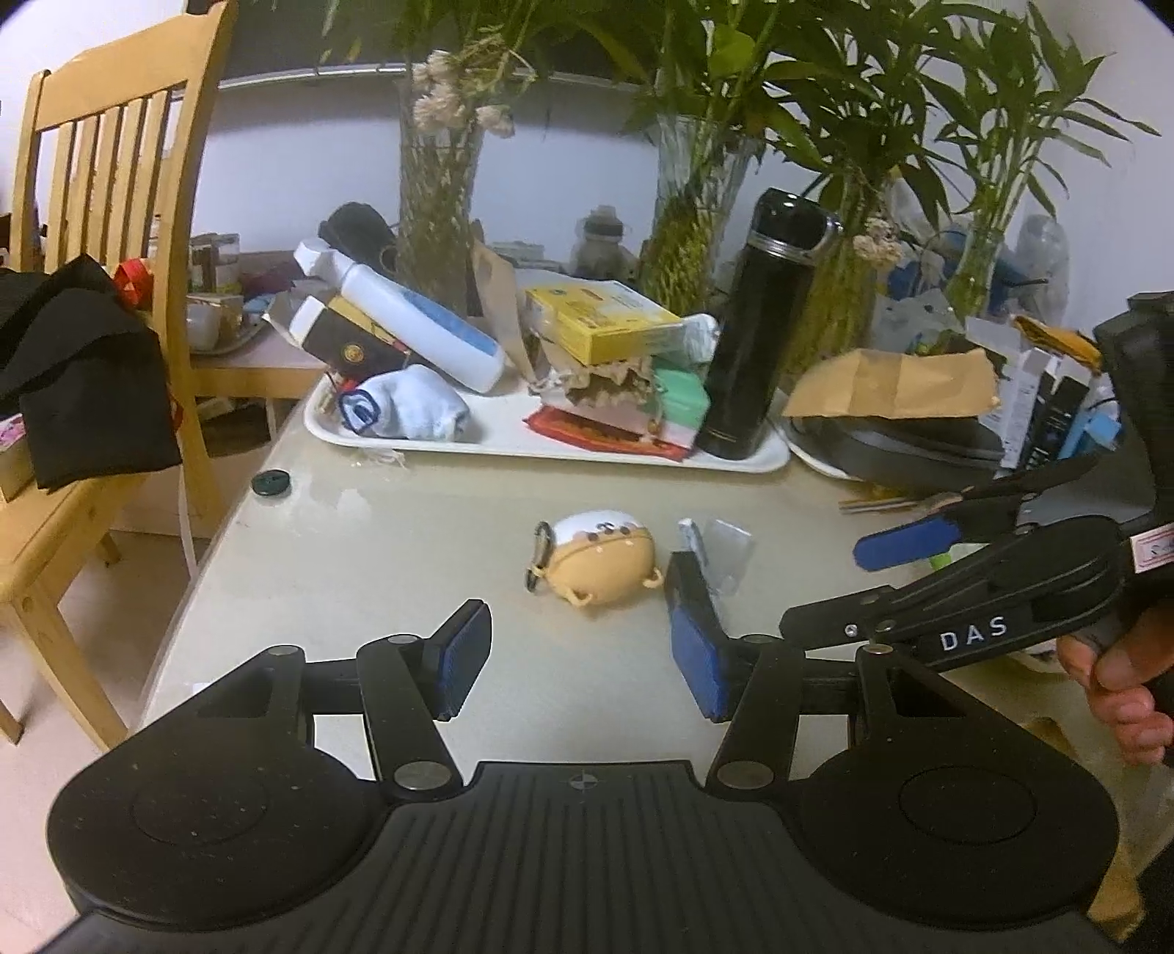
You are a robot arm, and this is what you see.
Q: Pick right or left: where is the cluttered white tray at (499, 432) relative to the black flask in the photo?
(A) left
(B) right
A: A
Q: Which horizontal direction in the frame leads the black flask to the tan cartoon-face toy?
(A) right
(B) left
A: B
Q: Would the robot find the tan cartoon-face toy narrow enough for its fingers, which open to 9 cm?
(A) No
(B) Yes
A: B
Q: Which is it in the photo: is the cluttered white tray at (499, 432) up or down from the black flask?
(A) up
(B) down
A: B
